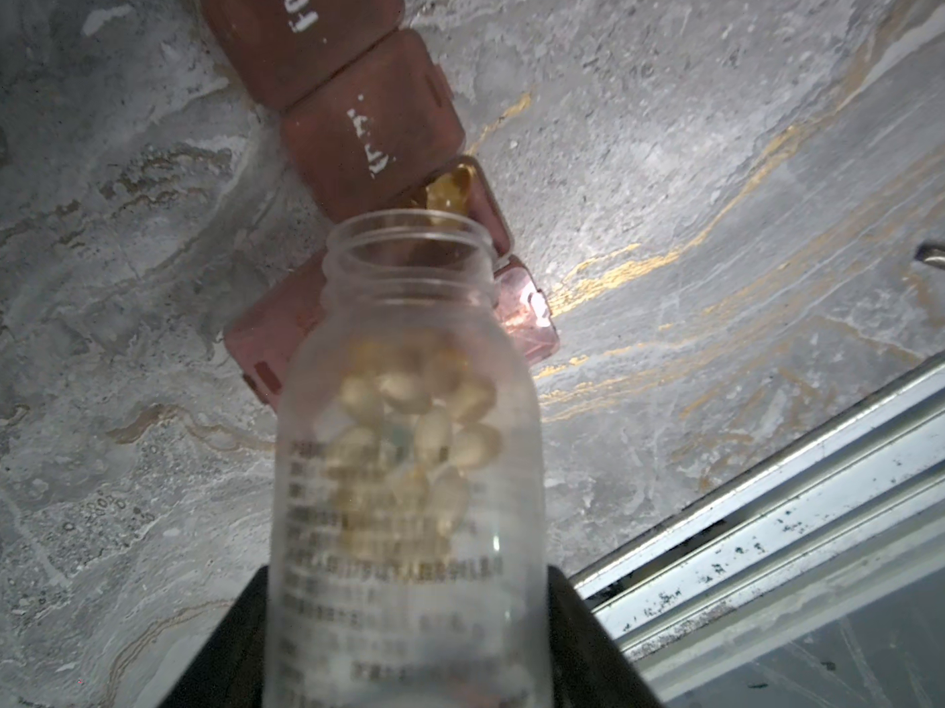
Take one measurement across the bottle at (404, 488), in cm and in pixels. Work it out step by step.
Real size ≈ 4.6 cm
Edges: (275, 488), (542, 488)
Size in pixels = 542 − 275 = 267 px
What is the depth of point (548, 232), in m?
0.138
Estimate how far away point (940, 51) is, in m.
0.119
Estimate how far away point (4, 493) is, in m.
0.178
